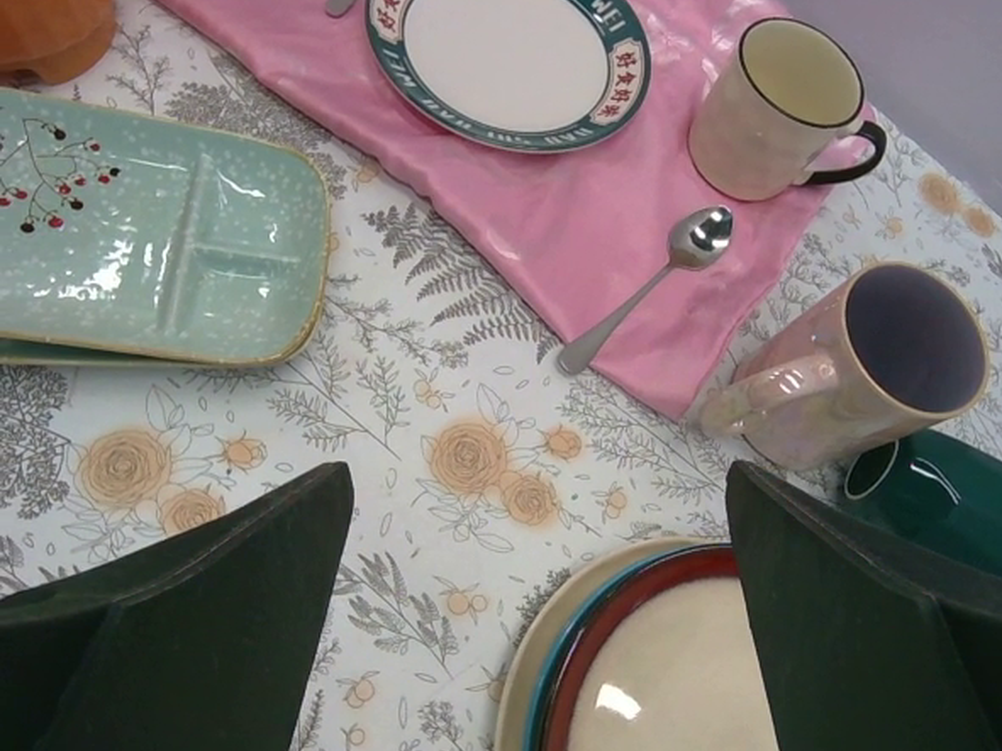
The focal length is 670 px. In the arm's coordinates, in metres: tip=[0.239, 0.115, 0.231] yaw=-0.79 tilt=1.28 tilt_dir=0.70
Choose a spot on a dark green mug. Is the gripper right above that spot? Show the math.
Dark green mug: at (928, 487)
Going straight down, the gripper lands at: (439, 586)
Gap right in the image ≈ 0.254 m
Gap up in the image ≈ 0.051 m
Image right, in the arm's axes = (cos(yaw), sin(yaw)) = (cos(-0.79), sin(-0.79)) = (0.704, -0.710)
Image up, in the arm's axes = (-sin(yaw), cos(yaw)) = (0.710, 0.704)
Move = gap right × image right + gap up × image up = 0.254 × (0.704, -0.710) + 0.051 × (0.710, 0.704) = (0.215, -0.144) m
Goal = tip + move = (0.239, 0.115) + (0.215, -0.144) = (0.454, -0.029) m
Distance to move = √(0.215² + (-0.144)²) = 0.259 m
Lined up (within 0.02 m)? 0.259 ≥ 0.02, so no
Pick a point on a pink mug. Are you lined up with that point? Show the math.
Pink mug: at (887, 360)
Going straight down, the gripper lands at: (439, 586)
Gap right in the image ≈ 0.218 m
Gap up in the image ≈ 0.111 m
Image right, in the arm's axes = (cos(yaw), sin(yaw)) = (cos(-0.79), sin(-0.79)) = (0.704, -0.710)
Image up, in the arm's axes = (-sin(yaw), cos(yaw)) = (0.710, 0.704)
Move = gap right × image right + gap up × image up = 0.218 × (0.704, -0.710) + 0.111 × (0.710, 0.704) = (0.232, -0.077) m
Goal = tip + move = (0.239, 0.115) + (0.232, -0.077) = (0.471, 0.038) m
Distance to move = √(0.232² + (-0.077)²) = 0.244 m
Lined up (within 0.02 m)? 0.244 ≥ 0.02, so no
